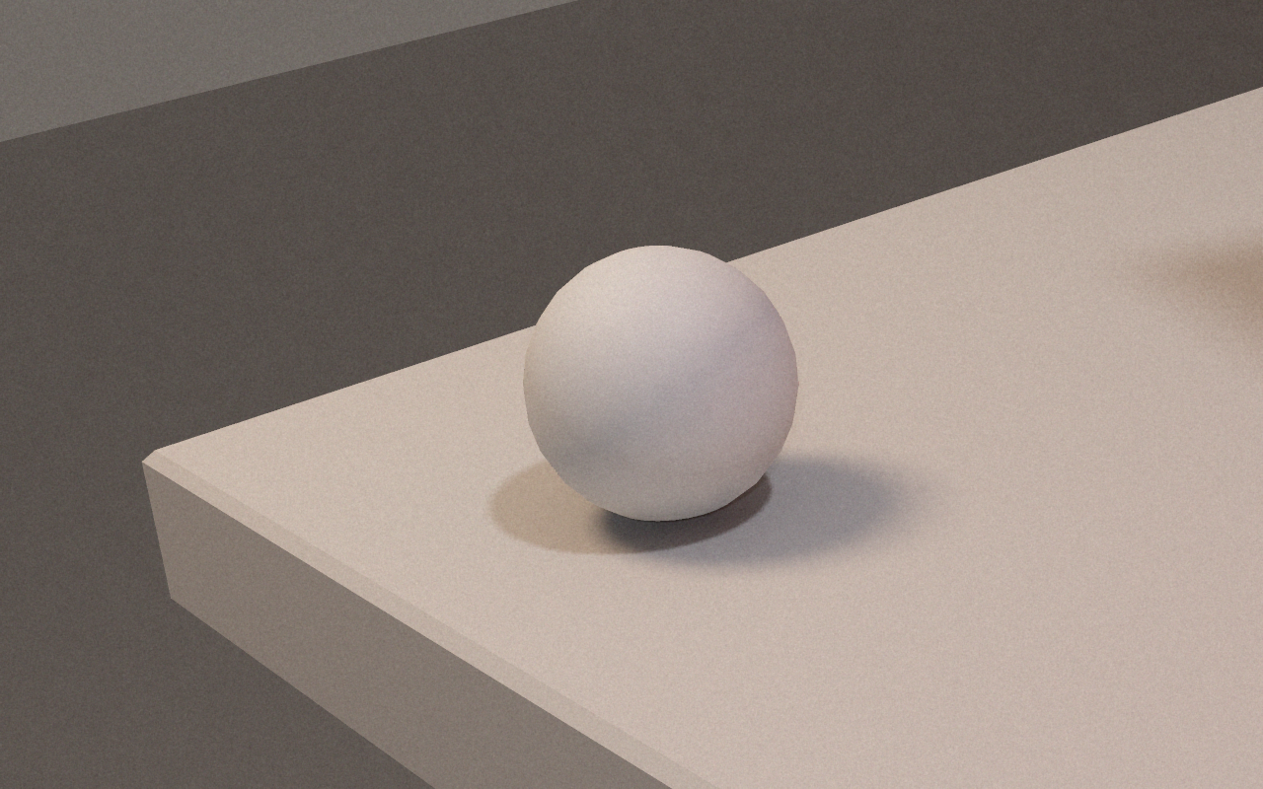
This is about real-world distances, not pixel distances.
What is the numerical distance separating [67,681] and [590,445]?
1.95m

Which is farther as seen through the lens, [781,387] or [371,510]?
[371,510]

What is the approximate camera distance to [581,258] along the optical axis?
3.29 metres

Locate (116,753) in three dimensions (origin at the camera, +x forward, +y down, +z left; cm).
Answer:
(201.9, 32.0, 45.8)

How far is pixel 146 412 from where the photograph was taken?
2.89 m

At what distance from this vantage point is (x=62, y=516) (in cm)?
258.2

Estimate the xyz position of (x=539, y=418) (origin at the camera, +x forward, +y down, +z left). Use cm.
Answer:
(32.0, 0.3, 1.3)

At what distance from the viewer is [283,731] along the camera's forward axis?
79.53 inches

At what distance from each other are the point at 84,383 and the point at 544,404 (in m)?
2.81

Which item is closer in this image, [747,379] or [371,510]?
[747,379]

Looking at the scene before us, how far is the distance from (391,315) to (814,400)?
280.3 centimetres

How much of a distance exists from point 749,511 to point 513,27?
480.8 cm

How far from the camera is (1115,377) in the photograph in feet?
1.20

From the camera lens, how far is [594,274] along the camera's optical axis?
1.051ft

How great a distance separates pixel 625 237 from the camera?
3369 mm

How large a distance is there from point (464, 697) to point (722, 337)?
6.0 centimetres

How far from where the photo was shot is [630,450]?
312 millimetres

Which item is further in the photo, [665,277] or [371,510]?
[371,510]

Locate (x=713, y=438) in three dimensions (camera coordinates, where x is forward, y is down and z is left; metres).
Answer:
(0.312, 0.006, -0.011)

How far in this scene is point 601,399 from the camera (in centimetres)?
31.1
